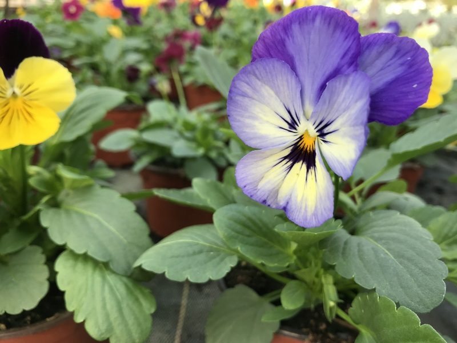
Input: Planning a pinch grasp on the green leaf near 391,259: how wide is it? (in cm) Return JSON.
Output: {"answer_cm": 2.5}
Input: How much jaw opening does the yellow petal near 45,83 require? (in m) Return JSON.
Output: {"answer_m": 0.022}
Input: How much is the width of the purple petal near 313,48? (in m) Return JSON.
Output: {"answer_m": 0.030}
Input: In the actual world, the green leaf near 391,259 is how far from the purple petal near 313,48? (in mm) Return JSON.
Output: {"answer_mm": 71}
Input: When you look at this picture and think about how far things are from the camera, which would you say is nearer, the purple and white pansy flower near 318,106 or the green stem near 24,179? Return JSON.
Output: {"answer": "purple and white pansy flower"}
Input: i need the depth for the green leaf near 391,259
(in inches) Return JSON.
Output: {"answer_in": 7.9}
